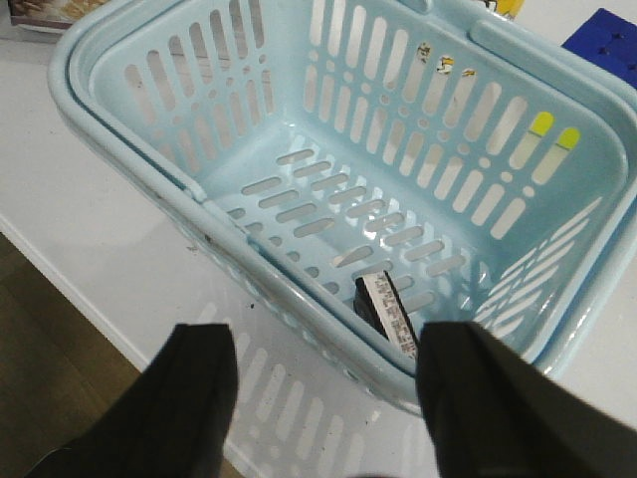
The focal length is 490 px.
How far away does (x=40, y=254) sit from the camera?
0.42 meters

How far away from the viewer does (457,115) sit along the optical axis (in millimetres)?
364

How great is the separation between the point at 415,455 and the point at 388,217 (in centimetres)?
19.5

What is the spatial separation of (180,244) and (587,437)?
393 mm

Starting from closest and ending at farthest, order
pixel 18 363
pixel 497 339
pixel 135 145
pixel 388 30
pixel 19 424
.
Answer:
pixel 497 339
pixel 135 145
pixel 388 30
pixel 19 424
pixel 18 363

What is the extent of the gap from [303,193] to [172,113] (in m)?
0.14

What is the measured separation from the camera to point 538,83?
1.007 feet

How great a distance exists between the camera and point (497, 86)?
0.33 metres

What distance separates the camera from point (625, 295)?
42.6cm

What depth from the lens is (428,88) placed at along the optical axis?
0.36m

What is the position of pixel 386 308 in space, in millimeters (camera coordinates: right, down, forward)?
(50, 57, 345)

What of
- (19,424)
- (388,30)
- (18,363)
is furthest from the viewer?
(18,363)

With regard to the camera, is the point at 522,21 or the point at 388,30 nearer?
the point at 388,30

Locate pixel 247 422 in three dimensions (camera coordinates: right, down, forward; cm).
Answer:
(-5.0, 14.4, 36.3)

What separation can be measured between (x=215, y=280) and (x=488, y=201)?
0.23m

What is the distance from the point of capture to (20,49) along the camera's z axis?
0.54 meters

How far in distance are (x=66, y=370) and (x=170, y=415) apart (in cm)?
123.8

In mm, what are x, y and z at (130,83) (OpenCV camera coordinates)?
(-125, -98, 334)

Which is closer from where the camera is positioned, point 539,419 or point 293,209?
point 539,419

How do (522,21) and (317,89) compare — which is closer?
(317,89)

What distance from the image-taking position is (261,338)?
1.291 ft

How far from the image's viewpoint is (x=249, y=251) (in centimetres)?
22.2

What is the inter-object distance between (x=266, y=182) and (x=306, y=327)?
0.850ft
